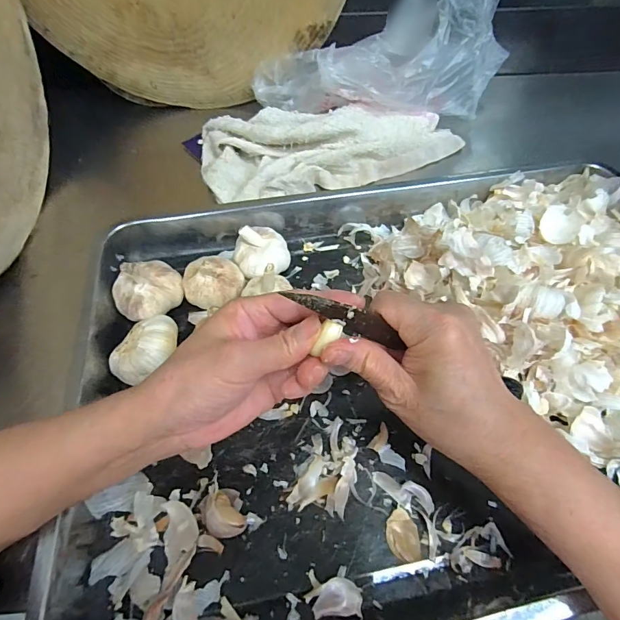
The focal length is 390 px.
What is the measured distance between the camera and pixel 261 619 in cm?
27.8

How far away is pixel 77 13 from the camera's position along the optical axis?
0.486 m

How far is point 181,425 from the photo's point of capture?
223mm

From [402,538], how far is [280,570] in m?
0.091

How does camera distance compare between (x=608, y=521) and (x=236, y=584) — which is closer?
(x=608, y=521)

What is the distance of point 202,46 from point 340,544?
0.600 m

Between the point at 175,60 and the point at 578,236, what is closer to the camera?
the point at 578,236

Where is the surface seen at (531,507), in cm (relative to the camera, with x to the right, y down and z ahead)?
(11.5, 10.3, 20.5)

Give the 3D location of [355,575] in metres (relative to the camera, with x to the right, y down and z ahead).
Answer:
(0.033, 0.188, 0.289)

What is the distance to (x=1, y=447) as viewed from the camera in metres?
0.246

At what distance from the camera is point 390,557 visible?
292mm

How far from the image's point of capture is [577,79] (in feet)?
2.350

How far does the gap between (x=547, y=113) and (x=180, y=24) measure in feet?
2.348

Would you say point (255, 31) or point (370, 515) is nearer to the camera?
point (370, 515)

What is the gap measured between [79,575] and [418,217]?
0.431 meters

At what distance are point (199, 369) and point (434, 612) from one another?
23.5cm

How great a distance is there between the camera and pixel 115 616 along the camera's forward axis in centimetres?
27.8

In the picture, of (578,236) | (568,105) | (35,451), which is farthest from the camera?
(568,105)

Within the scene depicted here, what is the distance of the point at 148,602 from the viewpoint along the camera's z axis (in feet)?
0.923

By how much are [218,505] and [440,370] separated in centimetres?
19.8

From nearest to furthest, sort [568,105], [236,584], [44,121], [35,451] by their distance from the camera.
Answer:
[35,451]
[236,584]
[44,121]
[568,105]

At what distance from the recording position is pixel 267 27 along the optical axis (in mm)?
501

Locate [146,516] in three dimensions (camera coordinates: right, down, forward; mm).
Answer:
(-123, 155, 309)
